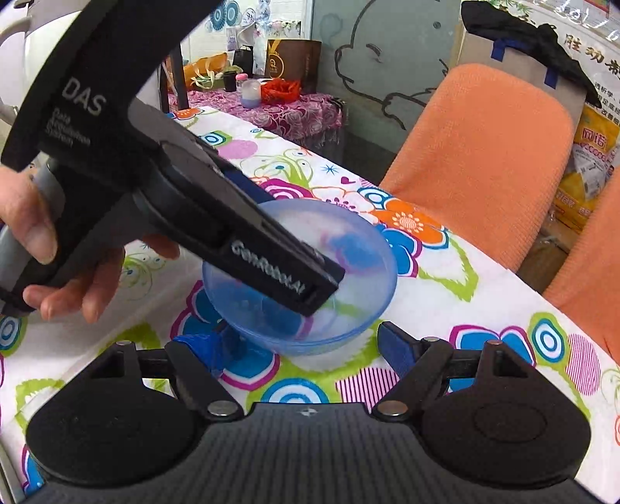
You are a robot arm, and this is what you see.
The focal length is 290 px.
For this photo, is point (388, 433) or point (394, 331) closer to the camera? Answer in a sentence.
Of point (388, 433) and point (394, 331), nearest the camera position is point (388, 433).
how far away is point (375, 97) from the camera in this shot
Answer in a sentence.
The camera is separated from point (375, 97) by 123.9cm.
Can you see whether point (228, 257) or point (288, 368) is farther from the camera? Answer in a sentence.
Comparing how far point (228, 257) and point (288, 368) are from the camera, the farther is point (288, 368).
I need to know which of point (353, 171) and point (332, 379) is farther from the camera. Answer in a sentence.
As for point (353, 171) and point (332, 379), the farther away is point (353, 171).
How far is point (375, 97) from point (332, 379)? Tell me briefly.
Straight-line distance, point (375, 97) to point (332, 379): 140.1cm.
